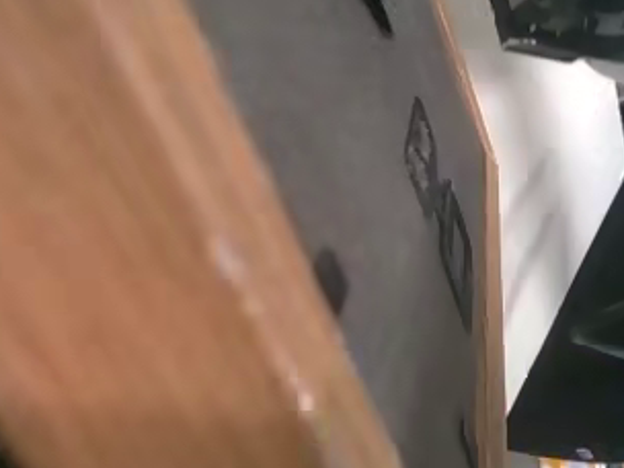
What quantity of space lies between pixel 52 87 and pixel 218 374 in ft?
0.075

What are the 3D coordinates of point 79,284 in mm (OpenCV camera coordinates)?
(-16, 3, 58)

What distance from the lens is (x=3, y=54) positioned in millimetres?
55

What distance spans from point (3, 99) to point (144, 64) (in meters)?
0.010

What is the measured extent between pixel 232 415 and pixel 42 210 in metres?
0.020

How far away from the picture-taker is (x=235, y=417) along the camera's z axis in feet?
0.189

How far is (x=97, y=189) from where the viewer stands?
58 millimetres

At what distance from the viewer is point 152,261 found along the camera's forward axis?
2.26 inches

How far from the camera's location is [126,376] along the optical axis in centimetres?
5.8

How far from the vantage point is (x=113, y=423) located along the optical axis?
0.195ft

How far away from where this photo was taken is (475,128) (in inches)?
5.20

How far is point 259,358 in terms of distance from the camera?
5.5 cm

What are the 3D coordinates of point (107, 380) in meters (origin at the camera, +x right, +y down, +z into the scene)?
(-0.014, 0.010, 0.059)

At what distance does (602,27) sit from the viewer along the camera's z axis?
7.07 inches

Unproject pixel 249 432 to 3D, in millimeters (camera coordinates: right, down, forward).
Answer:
(-4, 14, 58)
